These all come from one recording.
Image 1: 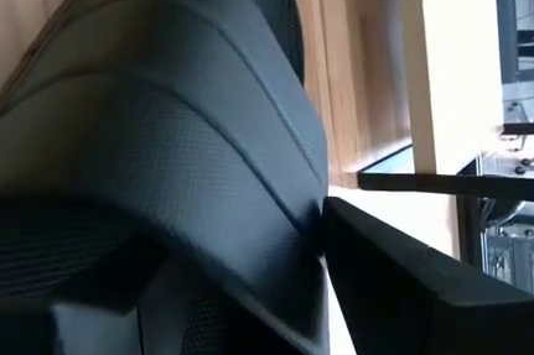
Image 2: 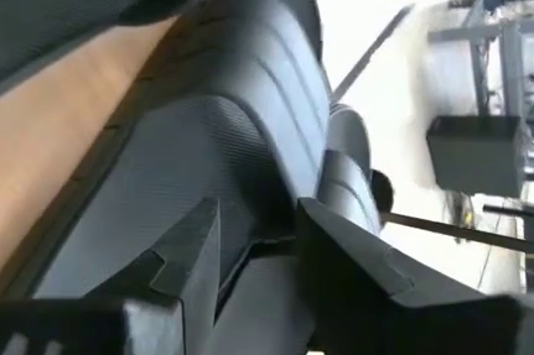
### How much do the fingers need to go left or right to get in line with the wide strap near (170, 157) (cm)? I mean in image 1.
Left 2.0 cm.

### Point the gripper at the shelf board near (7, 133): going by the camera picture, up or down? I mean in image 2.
Up.

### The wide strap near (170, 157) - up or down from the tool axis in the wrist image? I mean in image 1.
Up.

